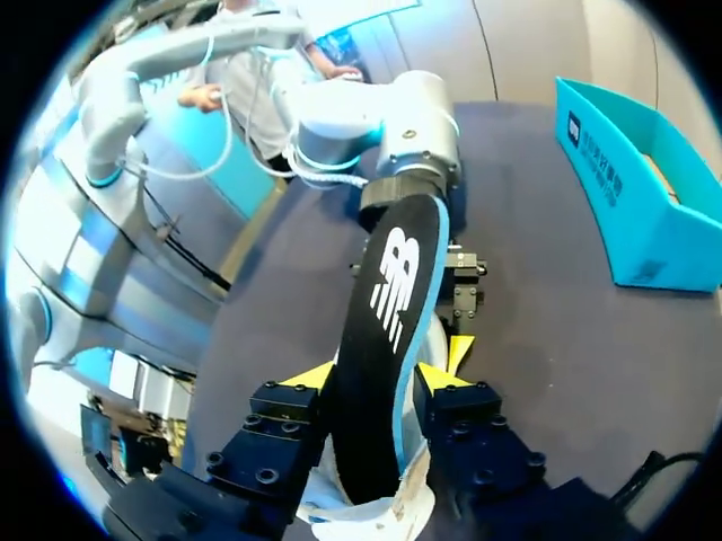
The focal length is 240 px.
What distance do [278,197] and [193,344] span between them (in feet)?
6.668

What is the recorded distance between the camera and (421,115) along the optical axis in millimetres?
217

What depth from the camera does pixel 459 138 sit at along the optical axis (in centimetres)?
41.8

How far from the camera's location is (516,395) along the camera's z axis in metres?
0.179

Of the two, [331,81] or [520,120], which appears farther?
[520,120]

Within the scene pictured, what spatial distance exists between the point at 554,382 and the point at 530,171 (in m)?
0.322

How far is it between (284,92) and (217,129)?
6.947 feet

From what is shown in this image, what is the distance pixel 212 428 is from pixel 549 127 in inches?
35.53

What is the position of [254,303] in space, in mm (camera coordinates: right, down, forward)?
(-213, 46, 375)

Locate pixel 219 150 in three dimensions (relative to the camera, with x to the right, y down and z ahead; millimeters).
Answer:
(-1496, -1208, 1656)

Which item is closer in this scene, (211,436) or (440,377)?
(440,377)

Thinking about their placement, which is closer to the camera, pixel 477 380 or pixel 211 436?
pixel 477 380

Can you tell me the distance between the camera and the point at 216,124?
1.497 m

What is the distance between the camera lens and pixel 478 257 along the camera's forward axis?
270 mm

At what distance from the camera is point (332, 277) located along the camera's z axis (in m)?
0.337

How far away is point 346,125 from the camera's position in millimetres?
234

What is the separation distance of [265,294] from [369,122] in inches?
12.24

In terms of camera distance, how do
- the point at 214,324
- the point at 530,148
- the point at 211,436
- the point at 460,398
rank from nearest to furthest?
the point at 460,398, the point at 211,436, the point at 530,148, the point at 214,324

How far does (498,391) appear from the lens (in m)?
0.188

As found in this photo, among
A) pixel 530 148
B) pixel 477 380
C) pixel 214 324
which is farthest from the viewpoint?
pixel 214 324

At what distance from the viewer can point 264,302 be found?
1.198 ft

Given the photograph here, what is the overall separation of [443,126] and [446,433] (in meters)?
0.274

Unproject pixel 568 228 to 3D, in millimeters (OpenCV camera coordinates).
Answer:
(256, -66, 238)
